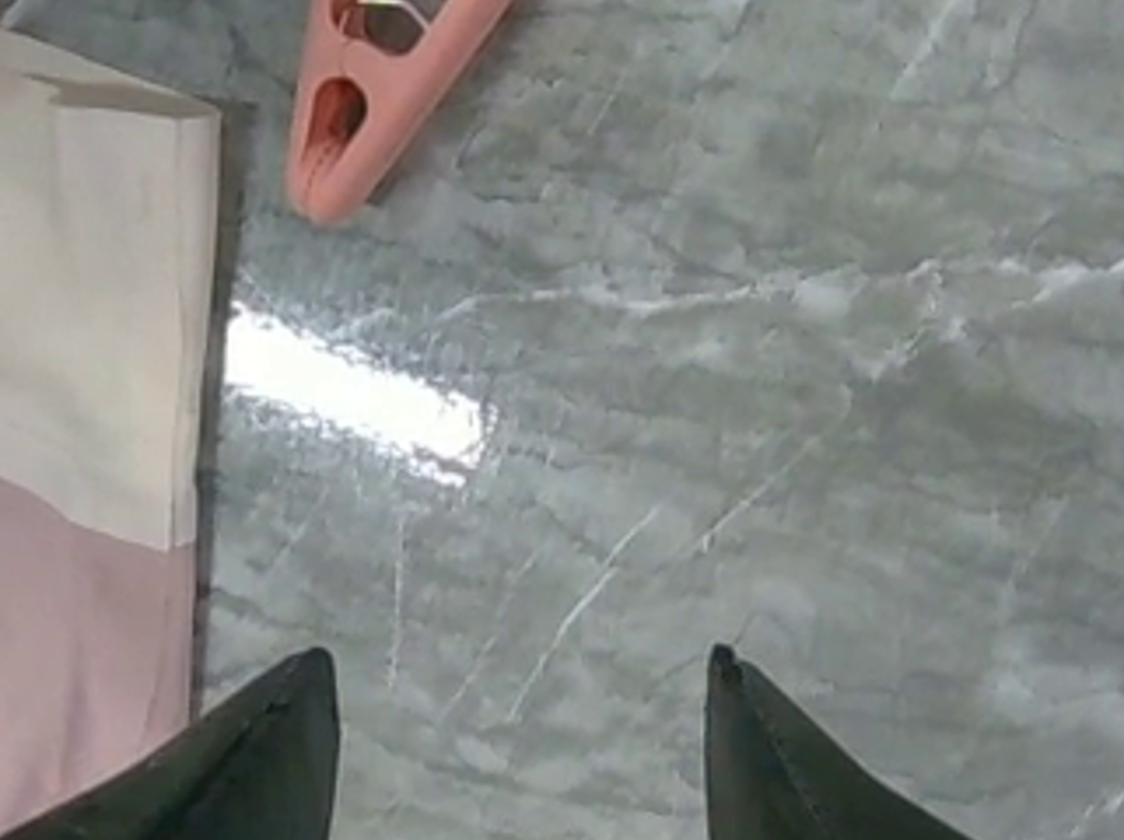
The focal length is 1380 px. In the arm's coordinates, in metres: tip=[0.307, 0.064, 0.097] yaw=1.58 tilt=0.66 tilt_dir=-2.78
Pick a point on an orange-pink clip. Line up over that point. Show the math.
Orange-pink clip: at (369, 96)
Where the gripper would land: (671, 499)
Error right in the picture ≈ -0.043 m
Error up in the picture ≈ 0.064 m
Picture right, in the arm's axes = (cos(yaw), sin(yaw)) = (cos(1.58), sin(1.58)) = (-0.009, 1.000)
Picture up, in the arm's axes = (-sin(yaw), cos(yaw)) = (-1.000, -0.009)
Move = error right × picture right + error up × picture up = -0.043 × (-0.009, 1.000) + 0.064 × (-1.000, -0.009) = (-0.064, -0.044) m
Target = tip + move = (0.307, 0.064) + (-0.064, -0.044) = (0.243, 0.020) m
Length of the move = √((-0.064)² + (-0.044)²) = 0.078 m
Lined up before the move (within 0.02 m)? 0.078 ≥ 0.02, so no
